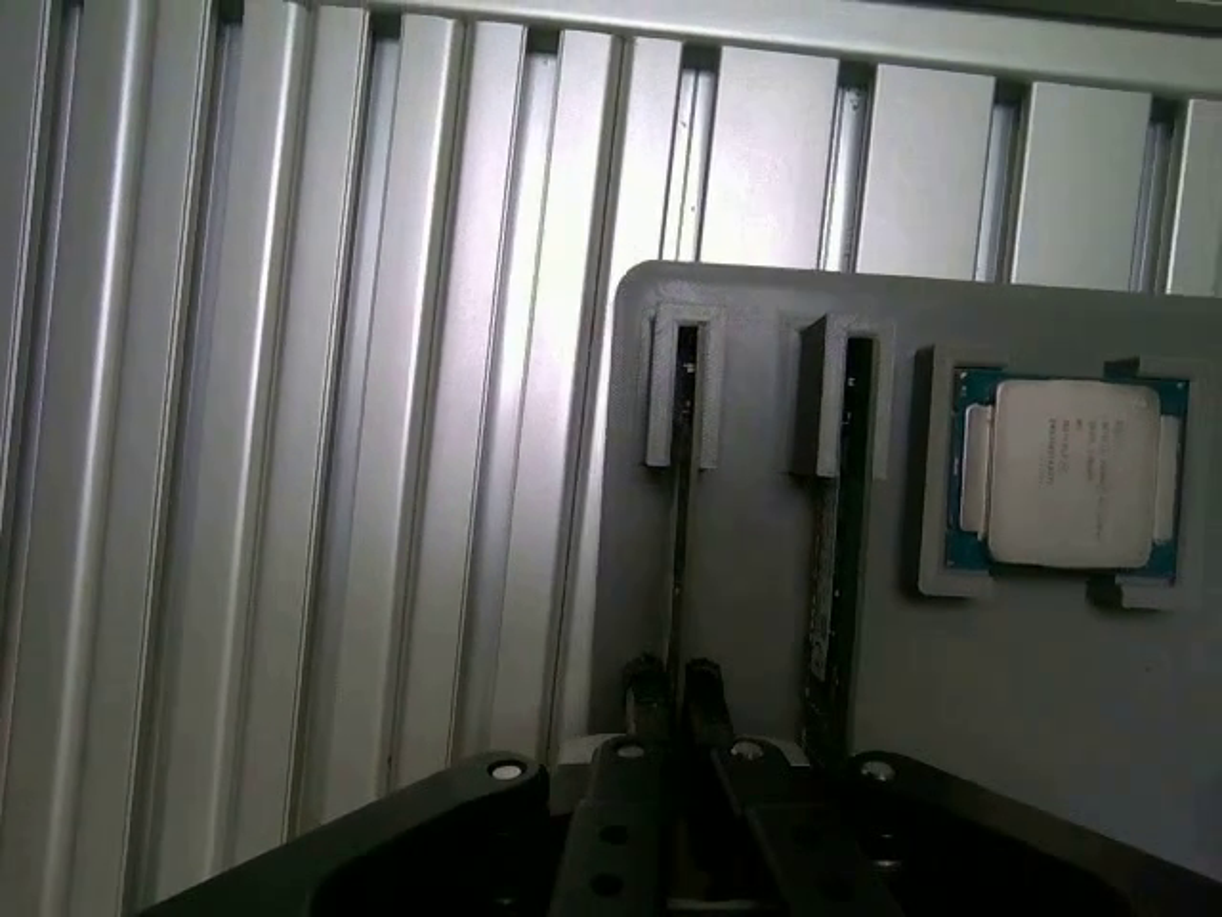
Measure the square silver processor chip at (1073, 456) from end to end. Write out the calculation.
True size: about 4.1 cm
Edge pixels: (1068, 565), (1078, 380)
Size in pixels = sqrt((1078 - 1068)^2 + (565 - 380)^2) = 185 px
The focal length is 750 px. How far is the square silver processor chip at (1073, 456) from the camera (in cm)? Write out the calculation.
Distance from the camera = focal length * true size / size in pixels = 750 * 4.1 / 185 = 16.6 cm
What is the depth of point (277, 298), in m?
0.193
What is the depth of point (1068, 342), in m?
0.178
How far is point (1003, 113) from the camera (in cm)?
19.2
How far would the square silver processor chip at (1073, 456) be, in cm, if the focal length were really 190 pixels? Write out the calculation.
Distance from the camera = focal length * true size / size in pixels = 190 * 4.1 / 185 = 4.2 cm
